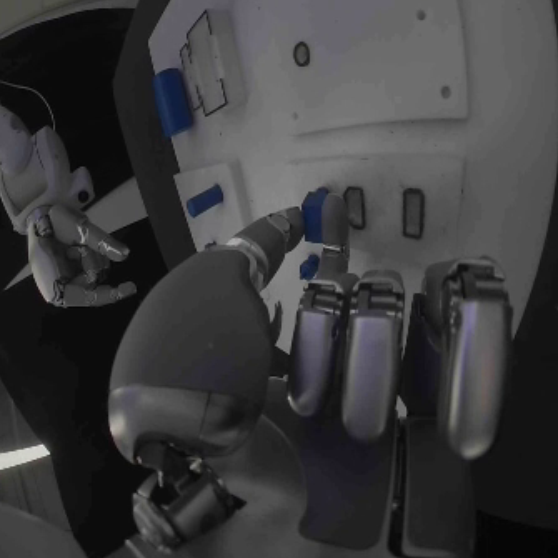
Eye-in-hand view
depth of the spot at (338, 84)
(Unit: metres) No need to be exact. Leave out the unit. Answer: 0.10
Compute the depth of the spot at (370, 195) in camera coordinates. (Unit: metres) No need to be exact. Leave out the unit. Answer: 0.12
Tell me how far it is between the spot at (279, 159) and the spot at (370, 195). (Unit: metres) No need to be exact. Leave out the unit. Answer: 0.08
